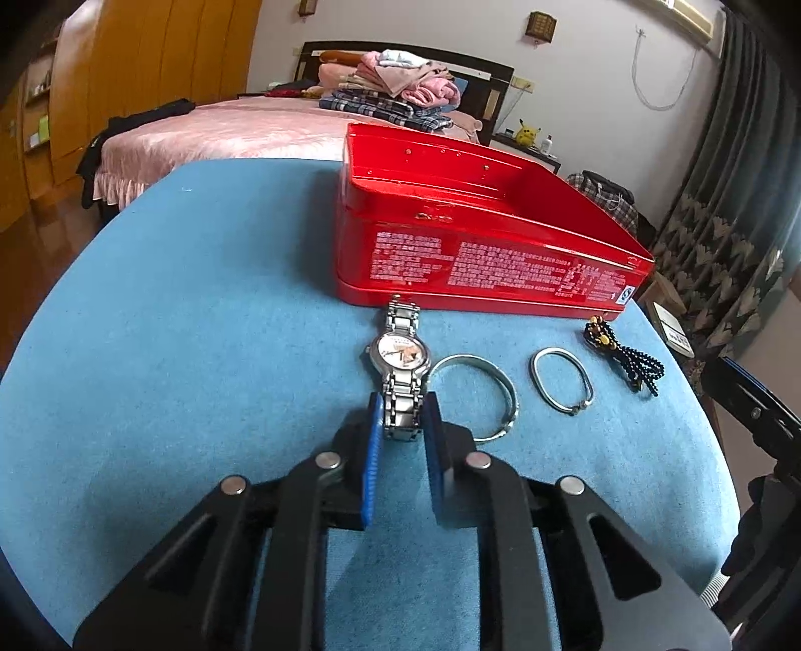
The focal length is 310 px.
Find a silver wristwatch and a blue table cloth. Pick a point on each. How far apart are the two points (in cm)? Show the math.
Silver wristwatch: pixel (401, 358), depth ~ 14.2 cm
Blue table cloth: pixel (195, 349), depth ~ 12.6 cm
Offset in the image plane ~ 10.0 cm
Depth offset = 14.2 - 12.6 = 1.6 cm
Distance = sqrt(offset in the image plane**2 + depth offset**2) = sqrt(10.0**2 + 1.6**2) = 10.1 cm
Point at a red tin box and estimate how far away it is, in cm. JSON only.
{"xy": [443, 222], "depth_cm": 14.0}
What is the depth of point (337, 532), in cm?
8.8
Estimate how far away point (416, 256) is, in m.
0.152
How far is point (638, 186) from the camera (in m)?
1.616
